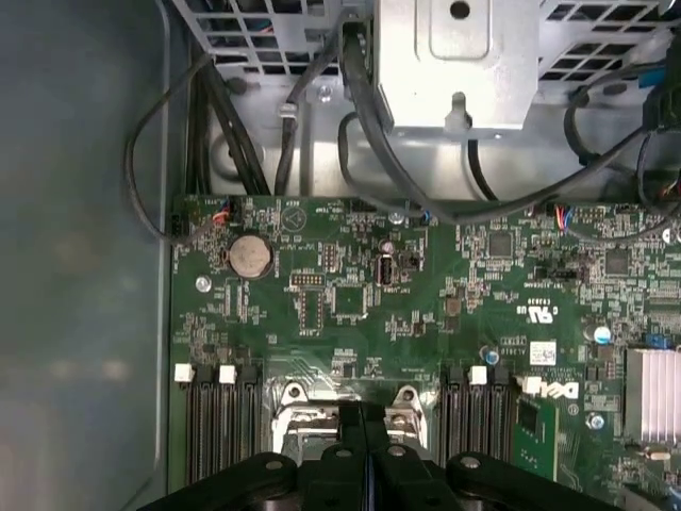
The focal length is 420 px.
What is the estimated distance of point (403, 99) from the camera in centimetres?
12.6

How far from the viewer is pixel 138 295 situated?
182mm

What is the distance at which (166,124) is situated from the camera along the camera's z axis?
0.657ft

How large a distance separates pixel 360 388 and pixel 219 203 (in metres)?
0.114

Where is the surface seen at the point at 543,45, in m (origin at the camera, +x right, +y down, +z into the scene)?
(0.088, -0.092, 0.179)

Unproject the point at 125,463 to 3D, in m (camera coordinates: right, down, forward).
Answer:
(-0.088, 0.084, 0.173)

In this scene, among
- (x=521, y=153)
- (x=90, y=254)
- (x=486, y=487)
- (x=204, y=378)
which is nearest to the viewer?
(x=486, y=487)

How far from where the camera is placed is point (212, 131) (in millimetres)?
224

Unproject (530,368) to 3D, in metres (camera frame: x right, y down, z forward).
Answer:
(0.095, 0.054, 0.207)

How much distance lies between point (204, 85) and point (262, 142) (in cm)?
4.0

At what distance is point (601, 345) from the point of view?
204mm

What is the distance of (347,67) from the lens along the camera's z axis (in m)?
0.142

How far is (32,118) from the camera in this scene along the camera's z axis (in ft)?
0.379

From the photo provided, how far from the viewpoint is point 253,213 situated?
209 mm

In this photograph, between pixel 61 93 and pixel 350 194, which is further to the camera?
pixel 350 194

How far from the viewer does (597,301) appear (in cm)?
20.7

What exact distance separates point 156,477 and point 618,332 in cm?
23.6

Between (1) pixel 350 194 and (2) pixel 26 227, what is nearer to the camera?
(2) pixel 26 227

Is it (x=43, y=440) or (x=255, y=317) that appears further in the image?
(x=255, y=317)

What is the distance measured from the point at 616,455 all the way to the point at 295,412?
0.525 ft

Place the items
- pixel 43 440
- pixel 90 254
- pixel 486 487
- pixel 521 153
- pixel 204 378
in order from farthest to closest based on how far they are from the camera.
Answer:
pixel 521 153
pixel 204 378
pixel 90 254
pixel 43 440
pixel 486 487

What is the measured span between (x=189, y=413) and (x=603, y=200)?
0.777 ft

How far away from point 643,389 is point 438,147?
0.498ft
